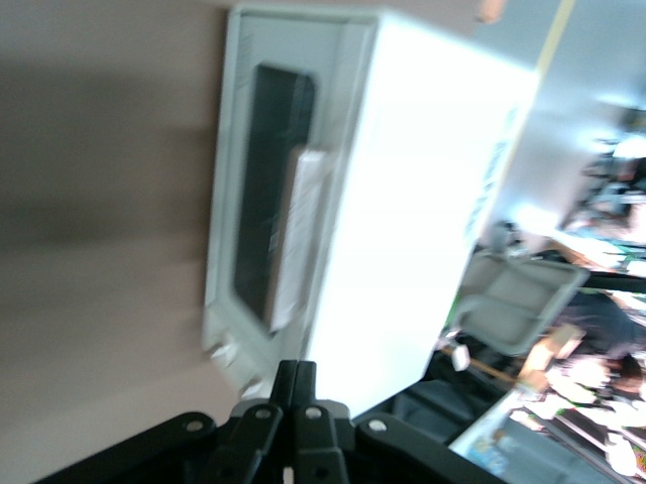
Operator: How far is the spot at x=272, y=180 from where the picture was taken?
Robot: 15.8 inches
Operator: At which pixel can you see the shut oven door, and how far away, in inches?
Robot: x=265, y=191, 15.8 inches
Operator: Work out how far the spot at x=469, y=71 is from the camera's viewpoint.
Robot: 10.8 inches
